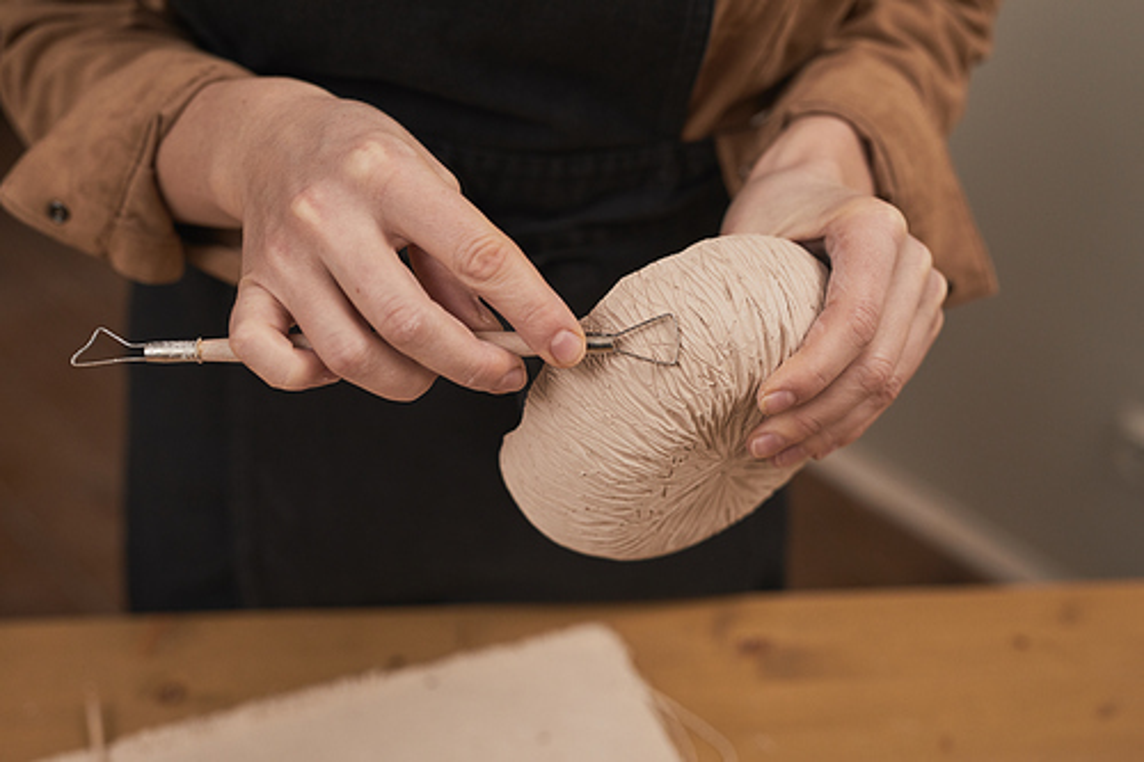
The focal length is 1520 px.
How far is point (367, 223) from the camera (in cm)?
48.3
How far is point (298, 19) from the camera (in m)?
0.583
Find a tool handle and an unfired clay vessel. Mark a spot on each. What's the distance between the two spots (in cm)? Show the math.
Tool handle: at (303, 344), depth ≈ 49.2 cm
Unfired clay vessel: at (666, 417), depth ≈ 49.9 cm
Gap in the image plane ≈ 12.0 cm
Depth gap = 49.9 − 49.2 = 0.7 cm
Total distance = √(gap in the image plane² + depth gap²) = √(12.0² + 0.7²) = 12.0 cm
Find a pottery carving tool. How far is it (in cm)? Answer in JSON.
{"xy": [218, 351], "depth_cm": 48.1}
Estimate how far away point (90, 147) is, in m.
0.581
